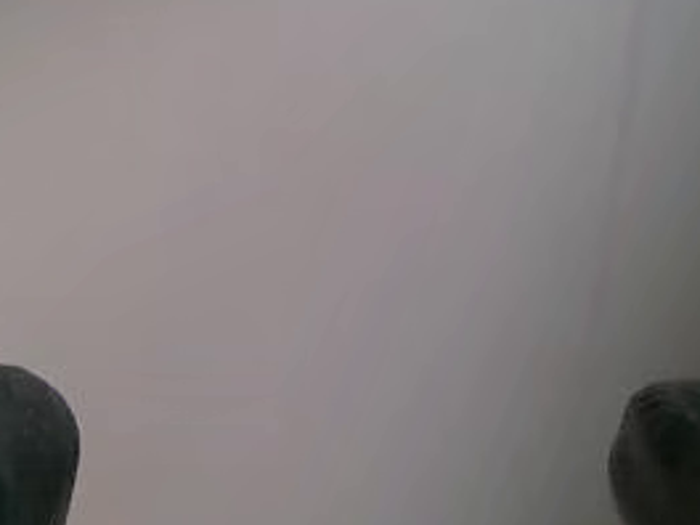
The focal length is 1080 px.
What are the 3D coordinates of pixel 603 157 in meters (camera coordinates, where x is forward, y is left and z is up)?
(0.463, -0.106, 0.044)

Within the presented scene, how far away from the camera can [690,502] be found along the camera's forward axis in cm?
9.2

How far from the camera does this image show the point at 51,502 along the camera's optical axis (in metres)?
0.091

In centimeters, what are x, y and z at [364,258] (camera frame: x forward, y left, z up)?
(35.9, -0.5, 0.1)

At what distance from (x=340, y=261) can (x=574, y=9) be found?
0.402 ft

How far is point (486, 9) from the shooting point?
342 mm

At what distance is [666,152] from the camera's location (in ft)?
1.667

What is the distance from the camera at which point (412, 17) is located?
314 millimetres

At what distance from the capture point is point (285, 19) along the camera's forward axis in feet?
0.889

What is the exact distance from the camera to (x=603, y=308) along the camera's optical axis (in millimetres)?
556

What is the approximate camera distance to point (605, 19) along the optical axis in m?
0.404

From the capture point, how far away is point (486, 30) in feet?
1.139

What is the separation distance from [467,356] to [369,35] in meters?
0.195

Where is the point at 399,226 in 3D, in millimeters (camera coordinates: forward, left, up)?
(365, -16, 12)

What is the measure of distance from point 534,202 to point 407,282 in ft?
0.247

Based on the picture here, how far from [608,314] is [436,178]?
227mm
